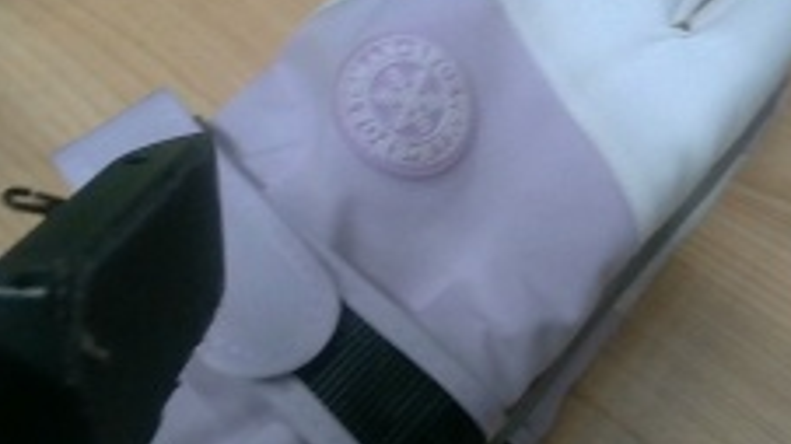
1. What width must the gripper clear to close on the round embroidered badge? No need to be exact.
The estimated width of the round embroidered badge is 3 cm.
